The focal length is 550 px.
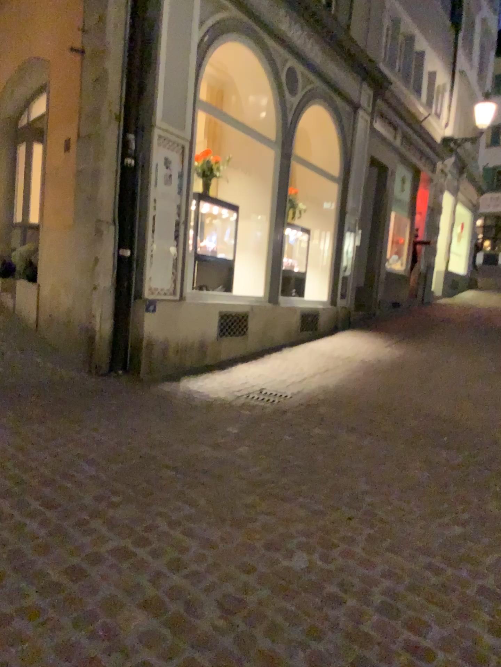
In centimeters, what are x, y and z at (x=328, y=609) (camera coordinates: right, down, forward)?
(29, 103, 199)

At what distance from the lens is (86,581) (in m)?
1.97

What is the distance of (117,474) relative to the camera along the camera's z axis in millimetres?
2879

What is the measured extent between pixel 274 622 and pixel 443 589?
0.77 m

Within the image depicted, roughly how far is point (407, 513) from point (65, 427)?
2.12m

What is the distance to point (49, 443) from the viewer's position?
320 centimetres

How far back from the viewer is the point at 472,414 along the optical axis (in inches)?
187

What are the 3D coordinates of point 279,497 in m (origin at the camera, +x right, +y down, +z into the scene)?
(0.15, 0.88, 2.82)

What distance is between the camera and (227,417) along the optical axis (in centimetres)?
413

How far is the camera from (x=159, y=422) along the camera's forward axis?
3.83 metres

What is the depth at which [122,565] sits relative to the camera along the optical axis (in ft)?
6.84

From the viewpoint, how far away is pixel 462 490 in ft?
10.4

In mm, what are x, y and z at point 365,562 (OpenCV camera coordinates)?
(490, 1003, 2322)

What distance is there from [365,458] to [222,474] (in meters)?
1.00

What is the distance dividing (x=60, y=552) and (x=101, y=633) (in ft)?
1.62

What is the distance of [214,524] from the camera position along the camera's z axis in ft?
8.14

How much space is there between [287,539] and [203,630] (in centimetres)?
70
